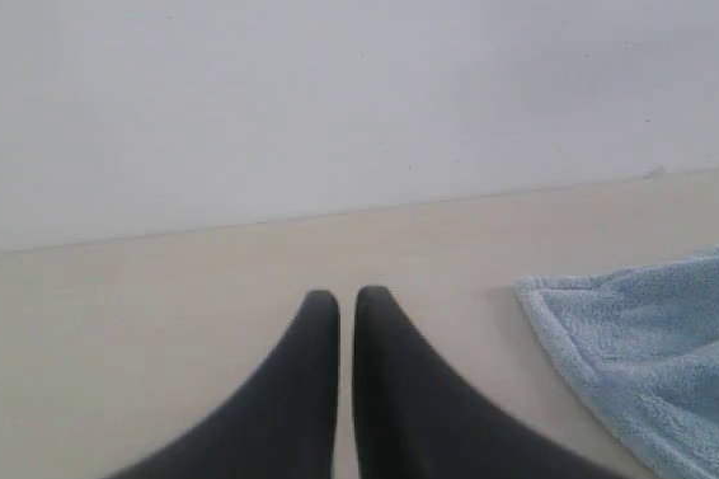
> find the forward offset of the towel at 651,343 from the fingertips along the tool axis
Around 27.3 centimeters
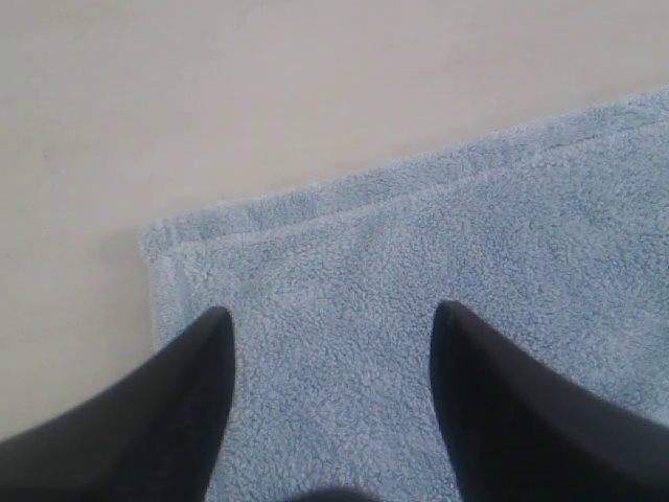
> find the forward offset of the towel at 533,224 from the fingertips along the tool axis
Around 15.1 centimeters
